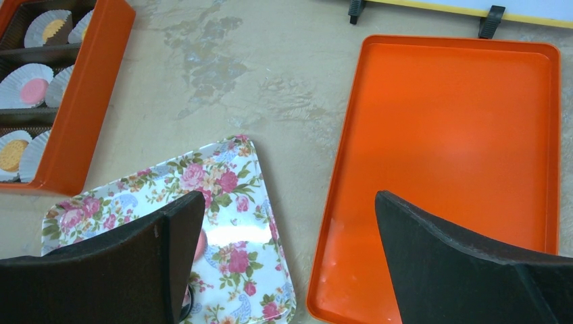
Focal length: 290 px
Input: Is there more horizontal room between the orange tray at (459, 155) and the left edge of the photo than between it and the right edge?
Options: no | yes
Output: yes
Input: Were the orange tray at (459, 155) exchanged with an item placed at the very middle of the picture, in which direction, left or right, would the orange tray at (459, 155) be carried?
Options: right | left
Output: left
